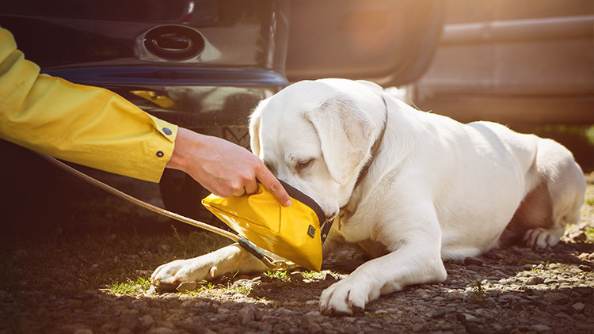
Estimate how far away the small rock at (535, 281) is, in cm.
253.7
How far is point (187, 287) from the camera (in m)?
2.32
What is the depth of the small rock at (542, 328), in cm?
185.1
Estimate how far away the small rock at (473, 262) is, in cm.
297.5
